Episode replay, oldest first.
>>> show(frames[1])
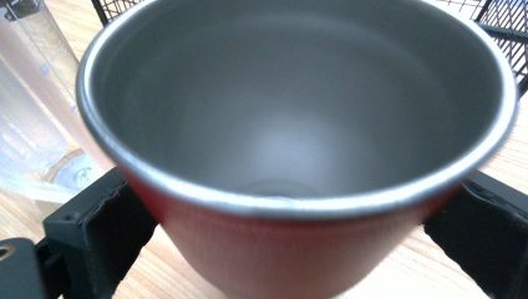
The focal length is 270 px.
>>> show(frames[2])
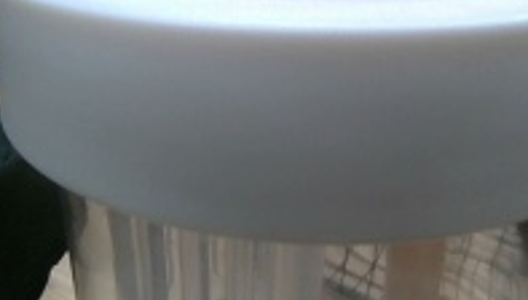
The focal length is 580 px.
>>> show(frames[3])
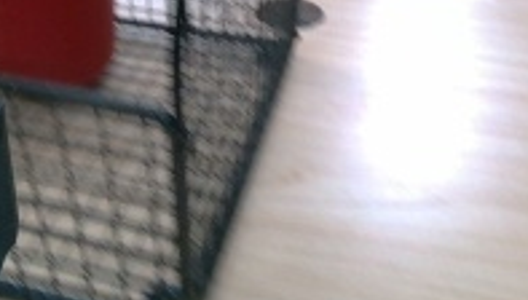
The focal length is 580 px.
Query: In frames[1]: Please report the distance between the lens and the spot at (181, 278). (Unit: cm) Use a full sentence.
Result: From where the picture was taken, the spot at (181, 278) is about 15.1 cm away.
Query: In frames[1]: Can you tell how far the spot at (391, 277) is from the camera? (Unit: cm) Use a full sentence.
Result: The spot at (391, 277) lies at roughly 14.9 cm from the camera.
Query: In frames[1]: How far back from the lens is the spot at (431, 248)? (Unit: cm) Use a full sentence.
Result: The range from the camera to the spot at (431, 248) is 15.8 cm.
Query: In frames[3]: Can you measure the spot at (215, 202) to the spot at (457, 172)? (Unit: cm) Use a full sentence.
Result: The distance from the spot at (215, 202) to the spot at (457, 172) is 11.8 cm.
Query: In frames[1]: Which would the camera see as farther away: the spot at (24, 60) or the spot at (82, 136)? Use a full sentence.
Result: Ranking the spot at (24, 60) and the spot at (82, 136) by depth, the farther comes out as the spot at (82, 136).
